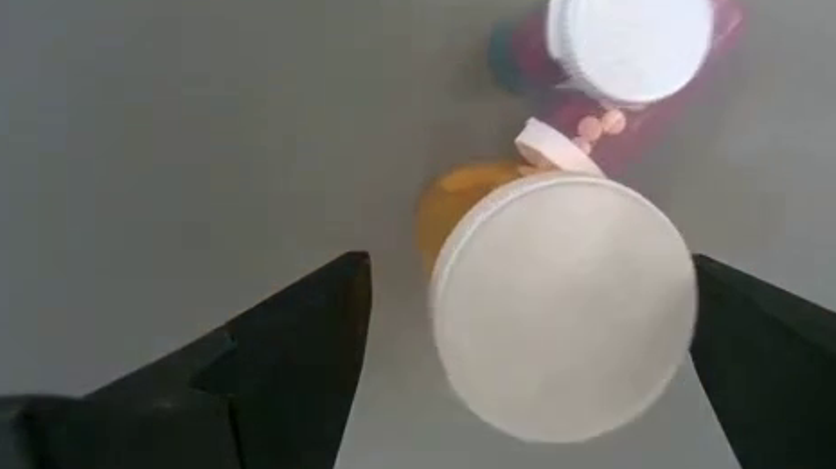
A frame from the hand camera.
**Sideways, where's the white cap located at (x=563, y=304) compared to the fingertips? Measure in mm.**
right by 4 millimeters

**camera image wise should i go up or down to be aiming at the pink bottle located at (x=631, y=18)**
up

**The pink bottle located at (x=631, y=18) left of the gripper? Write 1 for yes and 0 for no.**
0

